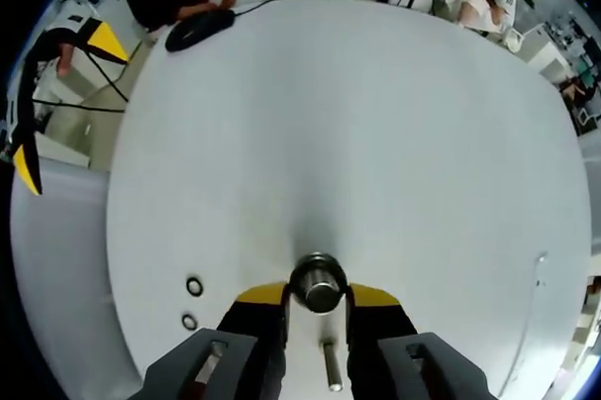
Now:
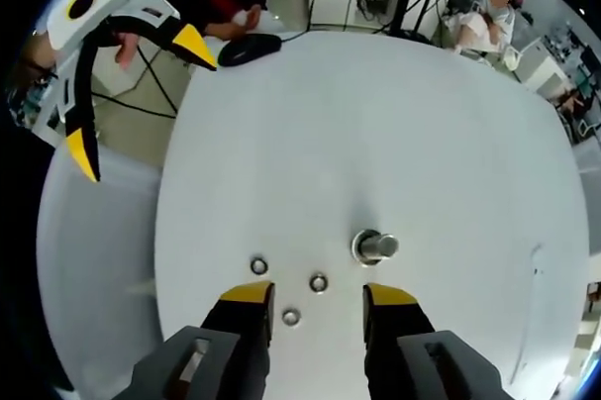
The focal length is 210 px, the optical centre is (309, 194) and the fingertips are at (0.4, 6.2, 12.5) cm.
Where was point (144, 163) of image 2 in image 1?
[92, 171]
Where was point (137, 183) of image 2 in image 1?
[86, 192]
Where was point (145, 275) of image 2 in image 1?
[105, 288]
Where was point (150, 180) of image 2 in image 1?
[98, 188]
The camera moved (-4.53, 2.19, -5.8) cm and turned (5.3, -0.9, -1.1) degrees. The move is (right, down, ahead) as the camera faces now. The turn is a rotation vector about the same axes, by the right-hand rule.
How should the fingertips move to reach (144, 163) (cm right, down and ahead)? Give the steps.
Match in image 1: (92, 171)
Lens distortion: too large to triangulate
Depth by eye: about 21.8 cm
Right of the camera: about -22.5 cm
Down from the camera: about -4.2 cm
From the fingertips = (right, down, depth) - fingertips = (-22.5, -4.2, 21.8) - (0.4, 6.2, 12.5) = (-22.9, -10.4, 9.3) cm
Is that point where the fingertips would close? no
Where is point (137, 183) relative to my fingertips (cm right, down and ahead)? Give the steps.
Match in image 1: (86, 192)
Lens distortion: too large to triangulate
Depth by eye: about 21.2 cm
Right of the camera: about -23.2 cm
Down from the camera: about -1.5 cm
From the fingertips = (right, down, depth) - fingertips = (-23.2, -1.5, 21.2) - (0.4, 6.2, 12.5) = (-23.6, -7.7, 8.7) cm
Is that point where the fingertips would close? no
